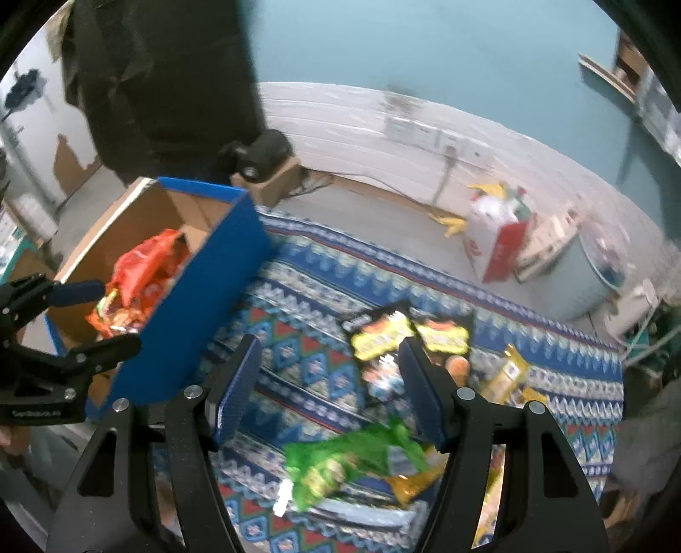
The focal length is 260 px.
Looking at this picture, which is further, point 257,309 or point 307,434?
point 257,309

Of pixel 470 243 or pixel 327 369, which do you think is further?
pixel 470 243

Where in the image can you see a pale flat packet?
(365, 514)

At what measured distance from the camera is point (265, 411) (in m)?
0.256

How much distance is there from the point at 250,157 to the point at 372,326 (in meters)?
0.785

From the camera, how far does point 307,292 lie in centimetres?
32.7

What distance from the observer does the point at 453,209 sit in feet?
2.763

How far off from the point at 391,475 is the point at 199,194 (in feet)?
1.355

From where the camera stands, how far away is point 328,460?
7.50 inches

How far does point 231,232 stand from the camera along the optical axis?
0.275 m

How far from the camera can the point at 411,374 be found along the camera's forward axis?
0.307 feet

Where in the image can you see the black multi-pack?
[392, 335]

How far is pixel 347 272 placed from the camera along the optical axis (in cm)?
34.0

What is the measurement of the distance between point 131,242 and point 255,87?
30.59 inches

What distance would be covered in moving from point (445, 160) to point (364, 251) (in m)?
0.591

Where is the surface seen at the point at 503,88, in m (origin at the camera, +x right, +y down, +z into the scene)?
(0.453, -0.487, 0.436)

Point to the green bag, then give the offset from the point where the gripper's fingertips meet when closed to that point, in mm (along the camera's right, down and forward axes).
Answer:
[353, 459], offset (20, 124, 60)

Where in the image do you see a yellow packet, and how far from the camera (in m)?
(506, 374), 0.236 m

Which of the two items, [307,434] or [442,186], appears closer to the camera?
[307,434]

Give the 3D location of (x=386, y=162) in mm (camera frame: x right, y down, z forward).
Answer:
(197, -393, 841)

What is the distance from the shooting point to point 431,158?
734 millimetres
